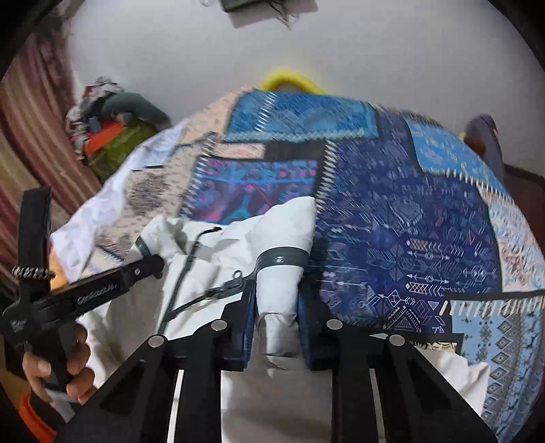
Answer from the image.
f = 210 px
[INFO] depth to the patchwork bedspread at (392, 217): 173 millimetres
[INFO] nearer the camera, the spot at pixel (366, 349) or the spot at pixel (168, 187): The spot at pixel (366, 349)
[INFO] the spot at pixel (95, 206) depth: 412 millimetres
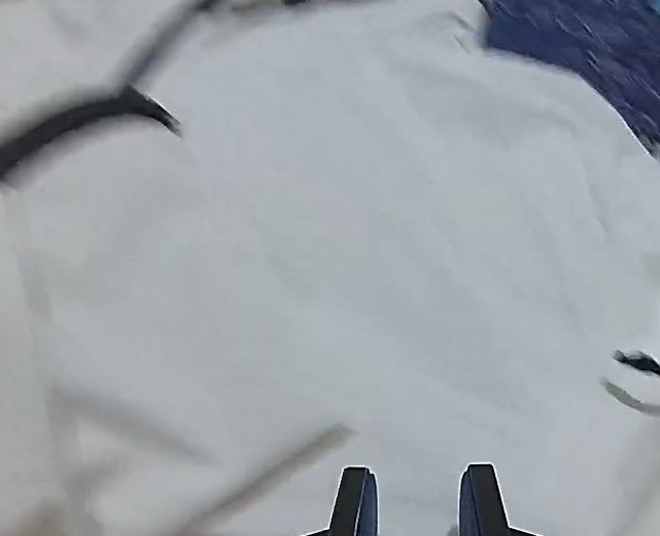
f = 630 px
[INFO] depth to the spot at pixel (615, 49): 323 millimetres
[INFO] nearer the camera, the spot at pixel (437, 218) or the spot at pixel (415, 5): The spot at pixel (437, 218)
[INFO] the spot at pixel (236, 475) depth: 167 millimetres
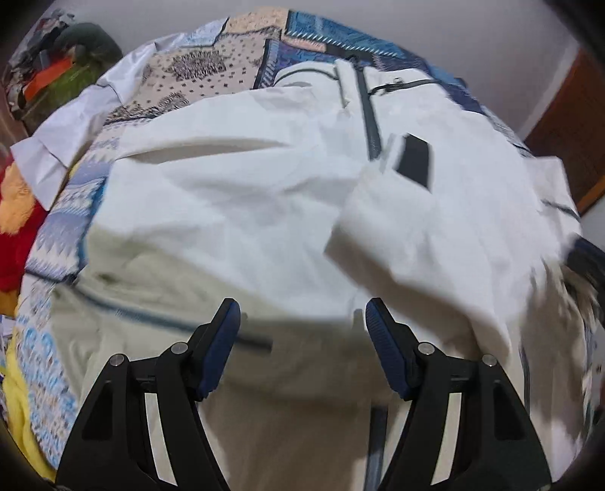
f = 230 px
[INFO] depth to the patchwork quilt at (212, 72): 267 millimetres
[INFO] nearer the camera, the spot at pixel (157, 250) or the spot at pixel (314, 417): The spot at pixel (314, 417)
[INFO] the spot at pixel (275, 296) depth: 163 millimetres
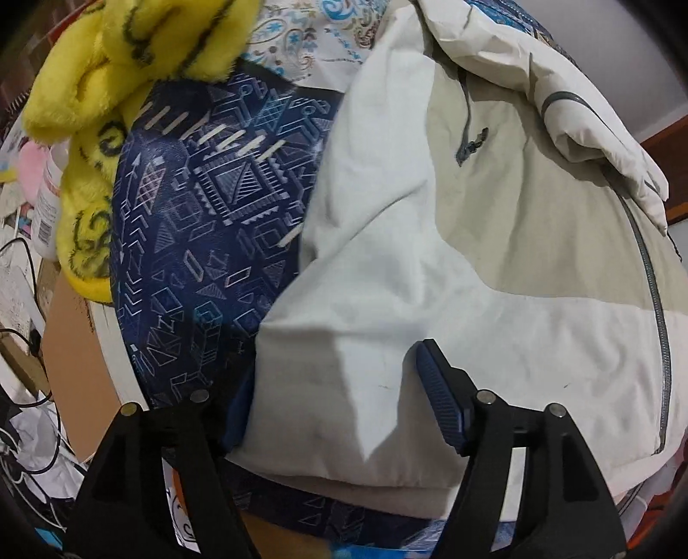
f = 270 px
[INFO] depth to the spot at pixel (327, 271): 98 millimetres
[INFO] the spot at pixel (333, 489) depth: 82 millimetres
